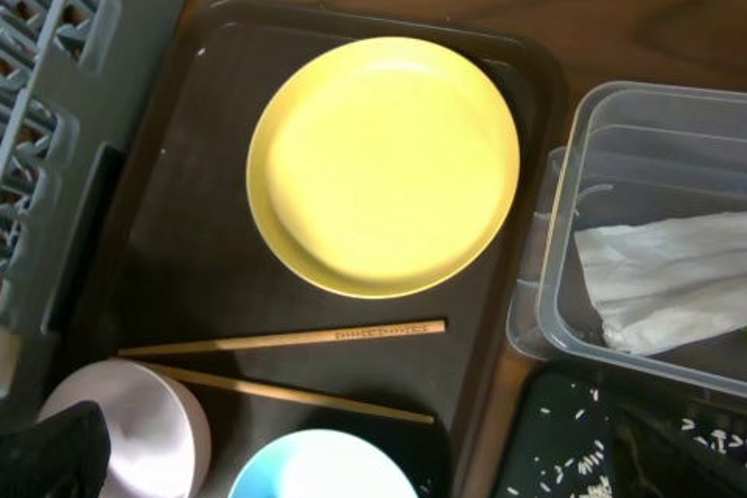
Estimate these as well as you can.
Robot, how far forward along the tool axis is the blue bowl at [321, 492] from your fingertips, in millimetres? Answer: 158 millimetres.
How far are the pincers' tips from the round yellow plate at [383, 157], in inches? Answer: 11.4 inches.
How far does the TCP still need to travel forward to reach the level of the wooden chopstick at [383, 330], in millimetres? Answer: 217 millimetres.
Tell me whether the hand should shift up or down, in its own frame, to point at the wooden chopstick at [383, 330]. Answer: Down.
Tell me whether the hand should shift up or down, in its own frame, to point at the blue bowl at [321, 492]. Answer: Down.
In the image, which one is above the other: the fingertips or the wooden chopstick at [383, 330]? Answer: The wooden chopstick at [383, 330].
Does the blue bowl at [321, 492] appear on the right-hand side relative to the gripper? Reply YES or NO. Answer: NO.
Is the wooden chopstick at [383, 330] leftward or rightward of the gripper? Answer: Right.
